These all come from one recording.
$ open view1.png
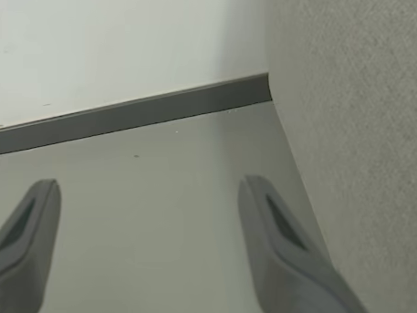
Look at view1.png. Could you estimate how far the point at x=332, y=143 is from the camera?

The range from the camera to the point at x=332, y=143 is 268 mm.

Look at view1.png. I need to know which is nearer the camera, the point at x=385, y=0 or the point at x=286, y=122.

Comparing the point at x=385, y=0 and the point at x=286, y=122, the smaller distance from the camera belongs to the point at x=385, y=0.

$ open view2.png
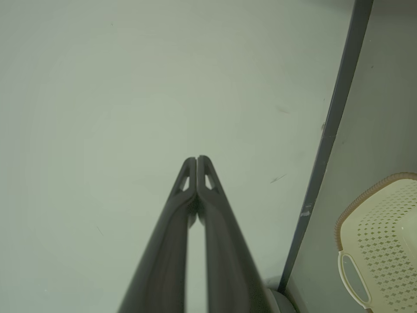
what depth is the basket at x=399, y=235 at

The distance between the lens and the basket at x=399, y=235 is 489 mm.

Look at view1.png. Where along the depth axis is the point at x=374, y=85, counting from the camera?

Measured from the camera, the point at x=374, y=85 is 215 mm away.

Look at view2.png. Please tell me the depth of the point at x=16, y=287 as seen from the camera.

Relative to the camera, the point at x=16, y=287 sits at a depth of 773 mm.

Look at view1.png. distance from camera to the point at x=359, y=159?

The depth of the point at x=359, y=159 is 235 mm.

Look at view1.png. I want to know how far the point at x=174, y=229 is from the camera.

The depth of the point at x=174, y=229 is 479 mm.

